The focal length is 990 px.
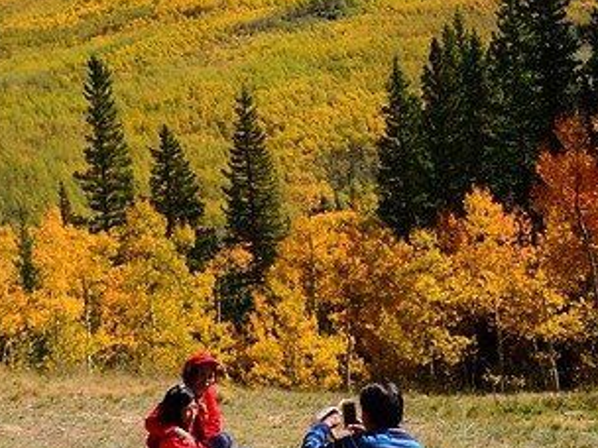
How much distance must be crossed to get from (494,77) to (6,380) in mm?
30302

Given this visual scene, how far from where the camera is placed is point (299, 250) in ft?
184

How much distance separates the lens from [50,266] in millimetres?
58263

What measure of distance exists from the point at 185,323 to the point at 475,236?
18.1 meters

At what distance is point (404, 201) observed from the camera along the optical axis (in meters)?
51.9

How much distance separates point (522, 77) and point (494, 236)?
1039 centimetres

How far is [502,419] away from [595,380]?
621 inches

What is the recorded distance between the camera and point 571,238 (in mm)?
33350

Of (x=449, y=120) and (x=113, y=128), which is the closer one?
(x=449, y=120)

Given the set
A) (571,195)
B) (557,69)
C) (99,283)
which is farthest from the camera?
(99,283)

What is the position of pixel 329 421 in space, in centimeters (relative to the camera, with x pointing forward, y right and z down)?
(756, 24, 147)

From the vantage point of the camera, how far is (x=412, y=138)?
52917 mm

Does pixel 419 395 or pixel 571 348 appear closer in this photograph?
pixel 419 395

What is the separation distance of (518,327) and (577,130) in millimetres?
8665

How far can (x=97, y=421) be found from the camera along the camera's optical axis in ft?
63.3

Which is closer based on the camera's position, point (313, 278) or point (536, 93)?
point (536, 93)

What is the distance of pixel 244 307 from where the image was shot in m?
70.6

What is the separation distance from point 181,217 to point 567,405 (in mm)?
45326

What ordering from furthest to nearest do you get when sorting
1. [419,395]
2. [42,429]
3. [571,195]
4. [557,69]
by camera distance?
[557,69], [571,195], [419,395], [42,429]

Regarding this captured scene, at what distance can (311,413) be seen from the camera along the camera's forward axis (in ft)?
71.3

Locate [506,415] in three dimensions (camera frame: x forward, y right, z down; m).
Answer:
(21.24, 4.43, 4.06)

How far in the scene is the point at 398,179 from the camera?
54.0 metres

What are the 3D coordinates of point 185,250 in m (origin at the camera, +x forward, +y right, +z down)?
(63.48, -7.07, 1.60)
